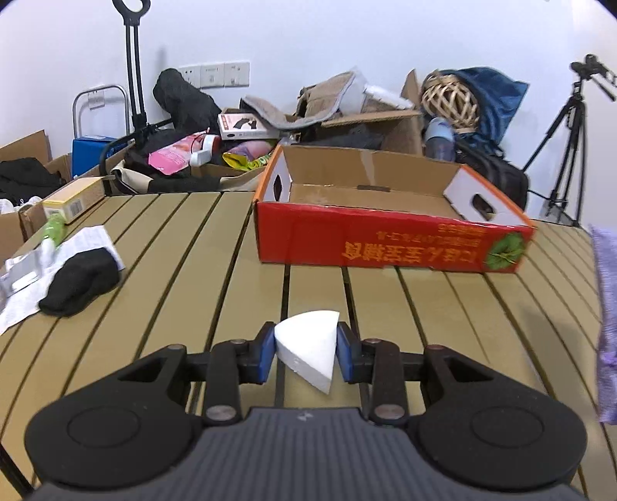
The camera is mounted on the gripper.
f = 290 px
Guess how far the spot at 456,320 is from the lens.
[a] 19.6 inches
[b] 9.8 inches
-> b
what depth is the spot at 331,307 at
[a] 14.7 inches
[b] 10.2 inches
[c] 7.0 inches
[d] 4.9 inches
-> b
Give me the depth of the spot at 398,290.
[a] 37.4 inches
[b] 20.4 inches
[c] 6.0 inches
[d] 11.1 inches
-> d
Is the spot at 349,131 farther from the camera than the spot at 430,239?
[a] No
[b] Yes
-> b
i need the depth for the spot at 201,168
[a] 193.5 inches
[b] 20.6 inches
[c] 91.7 inches
[d] 43.4 inches
-> b
How far is the spot at 182,268 from where the picture was taken?
[a] 2.7 inches
[b] 5.7 inches
[c] 11.6 inches
-> c
